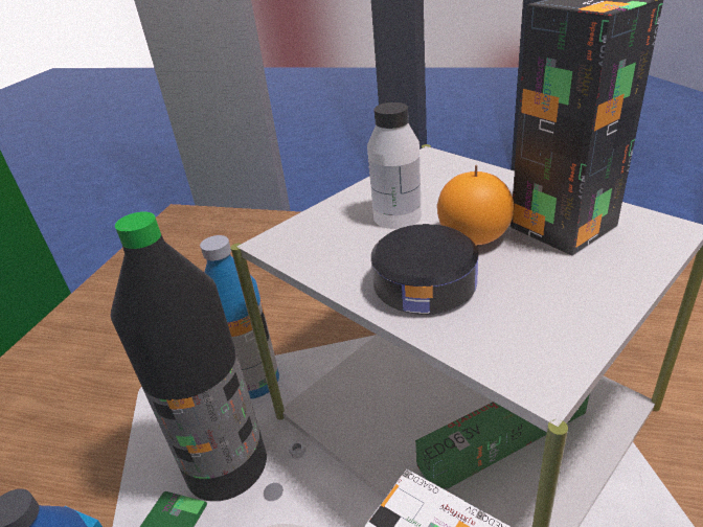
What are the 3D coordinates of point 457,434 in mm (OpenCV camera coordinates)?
(108, 173, 551)

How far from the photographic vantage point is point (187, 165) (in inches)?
82.11

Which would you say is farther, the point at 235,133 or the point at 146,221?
the point at 235,133

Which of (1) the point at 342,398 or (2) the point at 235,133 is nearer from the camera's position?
(1) the point at 342,398

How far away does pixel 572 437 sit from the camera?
0.581 m

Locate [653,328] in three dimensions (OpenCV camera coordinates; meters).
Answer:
(0.407, 0.088, 0.717)

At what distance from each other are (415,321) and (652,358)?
1.412 ft

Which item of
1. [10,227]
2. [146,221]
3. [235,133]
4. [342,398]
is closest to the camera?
[146,221]

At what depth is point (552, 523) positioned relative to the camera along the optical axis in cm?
50.8

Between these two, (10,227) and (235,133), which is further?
(235,133)

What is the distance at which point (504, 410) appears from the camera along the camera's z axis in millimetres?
569

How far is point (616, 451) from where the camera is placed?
56.1cm

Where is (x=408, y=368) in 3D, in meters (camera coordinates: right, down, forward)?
(0.072, 0.133, 0.692)

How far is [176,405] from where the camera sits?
1.635ft

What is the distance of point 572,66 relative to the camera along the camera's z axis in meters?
0.389

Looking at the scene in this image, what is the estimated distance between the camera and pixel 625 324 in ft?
1.268

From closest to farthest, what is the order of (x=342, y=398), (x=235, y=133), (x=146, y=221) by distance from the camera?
1. (x=146, y=221)
2. (x=342, y=398)
3. (x=235, y=133)

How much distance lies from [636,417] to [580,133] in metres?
0.358

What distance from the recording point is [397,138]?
0.482 m

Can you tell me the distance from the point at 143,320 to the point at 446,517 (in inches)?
10.76

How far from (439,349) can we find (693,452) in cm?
37.5

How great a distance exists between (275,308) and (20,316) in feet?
3.928

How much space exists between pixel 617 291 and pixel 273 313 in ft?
1.732
